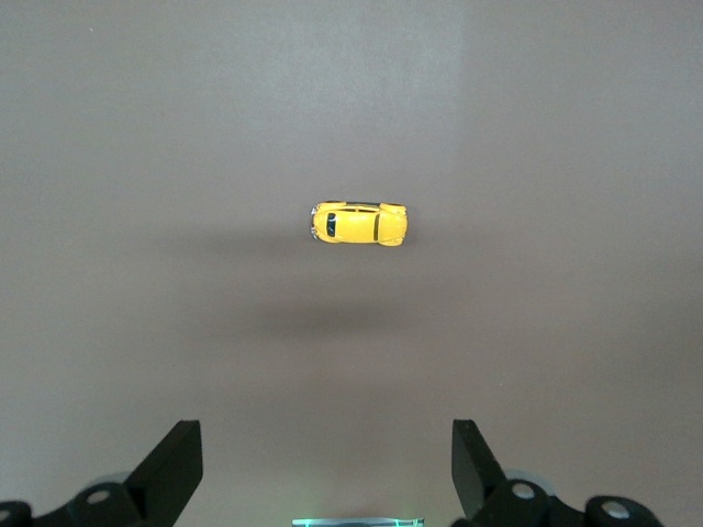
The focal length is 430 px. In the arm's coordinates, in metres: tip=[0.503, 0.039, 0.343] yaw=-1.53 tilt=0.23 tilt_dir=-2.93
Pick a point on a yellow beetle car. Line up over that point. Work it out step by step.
Yellow beetle car: pixel (337, 222)
Going straight down, the gripper lands at: (332, 233)
Gap right in the image ≈ 0.006 m
Gap up in the image ≈ 0.014 m
Image right, in the arm's axes = (cos(yaw), sin(yaw)) = (cos(-1.53), sin(-1.53)) = (0.041, -0.999)
Image up, in the arm's axes = (-sin(yaw), cos(yaw)) = (0.999, 0.041)
Move = gap right · image right + gap up · image up = 0.006 · (0.041, -0.999) + 0.014 · (0.999, 0.041) = (0.014, -0.005) m
Goal = tip + move = (0.503, 0.039) + (0.014, -0.005) = (0.517, 0.034) m
Length of the move = √(0.014² + (-0.005)²) = 0.015 m
Lined up already (within 0.02 m)? 0.015 < 0.02, so yes
